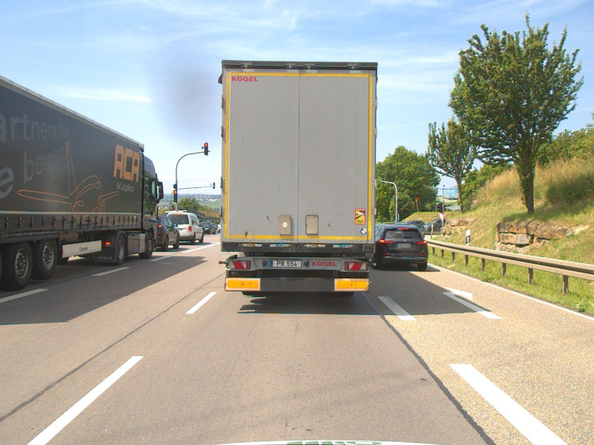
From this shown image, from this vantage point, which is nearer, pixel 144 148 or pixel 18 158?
pixel 18 158

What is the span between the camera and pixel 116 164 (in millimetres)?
18420

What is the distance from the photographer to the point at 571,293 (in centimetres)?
1261

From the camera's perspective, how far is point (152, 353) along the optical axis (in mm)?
6913

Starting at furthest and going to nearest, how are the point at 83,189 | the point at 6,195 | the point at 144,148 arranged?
1. the point at 144,148
2. the point at 83,189
3. the point at 6,195

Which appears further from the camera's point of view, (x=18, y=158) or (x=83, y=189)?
(x=83, y=189)

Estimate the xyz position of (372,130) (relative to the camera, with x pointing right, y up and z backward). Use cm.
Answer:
(121, 141, -965)

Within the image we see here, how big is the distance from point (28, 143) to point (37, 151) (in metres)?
0.34

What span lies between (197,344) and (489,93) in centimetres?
1650

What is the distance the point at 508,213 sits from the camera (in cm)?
2589

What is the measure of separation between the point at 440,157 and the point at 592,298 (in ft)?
78.3

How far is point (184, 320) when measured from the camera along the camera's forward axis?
29.6 ft

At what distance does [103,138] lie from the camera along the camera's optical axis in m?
17.4

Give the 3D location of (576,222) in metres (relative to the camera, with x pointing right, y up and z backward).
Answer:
(9.37, 0.00, -20.04)

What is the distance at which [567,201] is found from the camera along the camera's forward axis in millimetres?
23377

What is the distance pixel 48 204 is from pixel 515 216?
56.2ft

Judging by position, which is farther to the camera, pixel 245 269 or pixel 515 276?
pixel 515 276

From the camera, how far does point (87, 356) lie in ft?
22.1

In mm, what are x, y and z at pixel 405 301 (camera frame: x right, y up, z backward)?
(2127, -1472, -11745)

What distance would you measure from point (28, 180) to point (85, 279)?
131 inches

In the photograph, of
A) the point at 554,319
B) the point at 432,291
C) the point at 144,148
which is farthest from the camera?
the point at 144,148

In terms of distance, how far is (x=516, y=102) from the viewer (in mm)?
22778

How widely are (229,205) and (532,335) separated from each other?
4.95 meters
